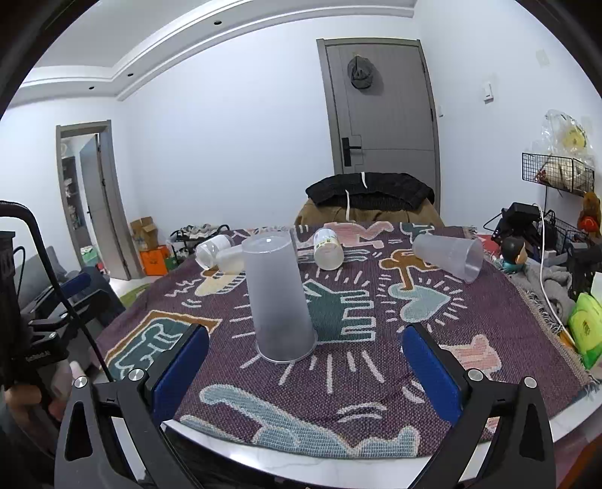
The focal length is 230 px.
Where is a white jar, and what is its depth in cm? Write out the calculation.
Location: (328, 250)
Opposite edges: (314, 249), (342, 249)
Apparent size = 342 - 314 = 28 px
True size: about 5.9 cm
Distance = focal length * true size / apparent size = 230 * 5.9 / 28 = 48.5 cm
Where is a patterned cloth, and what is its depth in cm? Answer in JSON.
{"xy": [358, 380], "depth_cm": 23.5}
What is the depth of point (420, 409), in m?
0.181
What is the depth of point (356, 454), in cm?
14.9
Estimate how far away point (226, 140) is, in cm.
179.7
